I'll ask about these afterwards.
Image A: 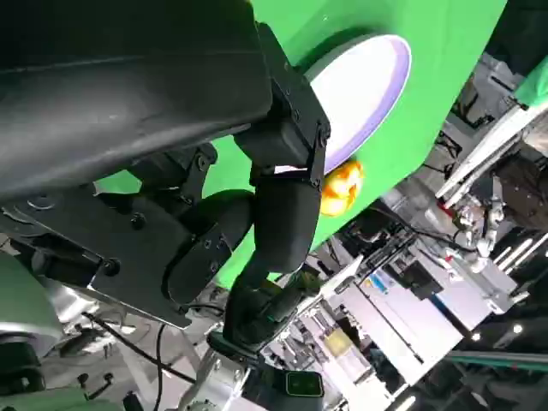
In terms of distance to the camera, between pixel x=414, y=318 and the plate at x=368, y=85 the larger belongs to pixel x=414, y=318.
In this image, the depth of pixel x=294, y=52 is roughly 11 inches.
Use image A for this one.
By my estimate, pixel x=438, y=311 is 138 inches from the camera.
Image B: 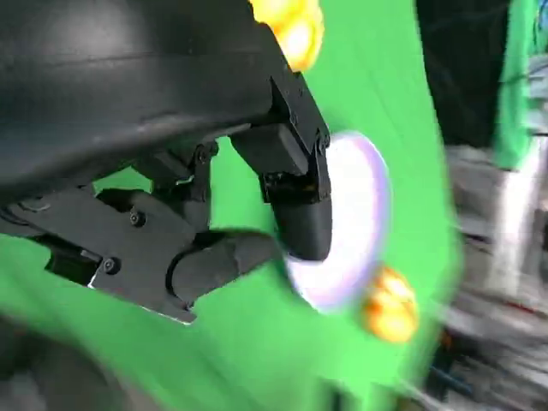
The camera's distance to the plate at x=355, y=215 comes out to 17 inches.
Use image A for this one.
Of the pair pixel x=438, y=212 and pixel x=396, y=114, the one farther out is pixel x=438, y=212.
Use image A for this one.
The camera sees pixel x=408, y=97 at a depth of 20 inches.
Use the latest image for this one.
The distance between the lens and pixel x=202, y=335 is 11 inches.
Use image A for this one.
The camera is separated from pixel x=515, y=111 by 41 inches.
